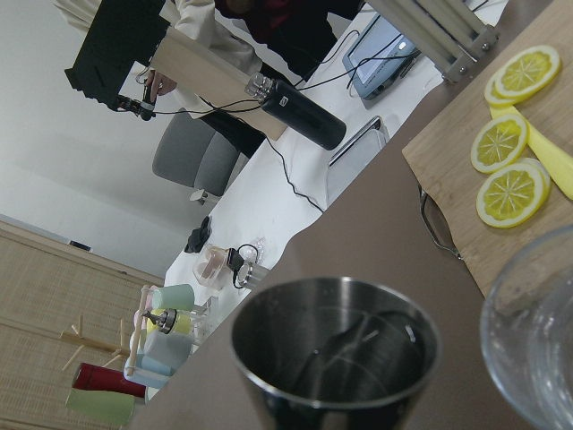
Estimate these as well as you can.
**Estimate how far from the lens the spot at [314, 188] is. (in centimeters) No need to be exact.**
91 cm

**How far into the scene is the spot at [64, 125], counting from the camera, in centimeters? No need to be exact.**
240 cm

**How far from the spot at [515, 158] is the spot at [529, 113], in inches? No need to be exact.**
2 in

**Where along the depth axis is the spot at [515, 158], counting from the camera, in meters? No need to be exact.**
0.36 m

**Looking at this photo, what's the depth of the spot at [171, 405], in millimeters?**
798 mm

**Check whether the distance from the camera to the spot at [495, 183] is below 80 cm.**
Yes

